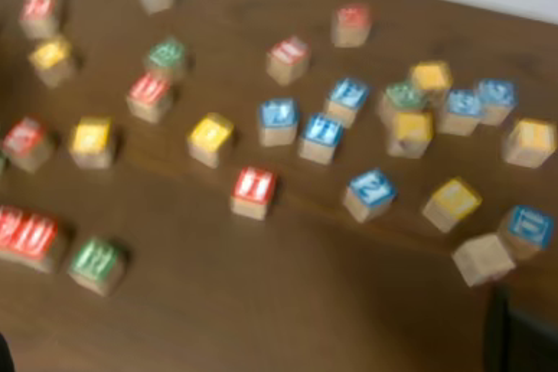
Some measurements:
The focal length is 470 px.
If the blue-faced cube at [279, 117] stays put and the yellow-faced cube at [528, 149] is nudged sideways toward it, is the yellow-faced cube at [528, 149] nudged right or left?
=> Left
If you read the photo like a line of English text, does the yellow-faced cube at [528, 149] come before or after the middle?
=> After
